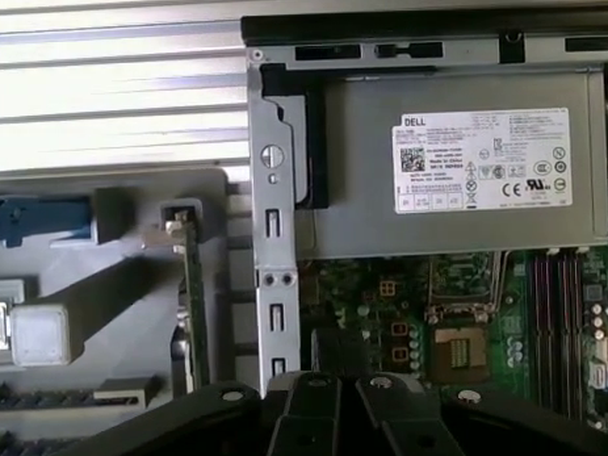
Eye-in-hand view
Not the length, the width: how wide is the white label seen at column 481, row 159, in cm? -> About 4.2 centimetres, judging by the image.
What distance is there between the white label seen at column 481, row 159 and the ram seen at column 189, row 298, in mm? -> My estimate is 177 millimetres.
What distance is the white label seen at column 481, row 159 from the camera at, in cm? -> I'd estimate 22.4 centimetres.
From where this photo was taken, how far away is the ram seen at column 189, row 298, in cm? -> That's 29.7 centimetres.
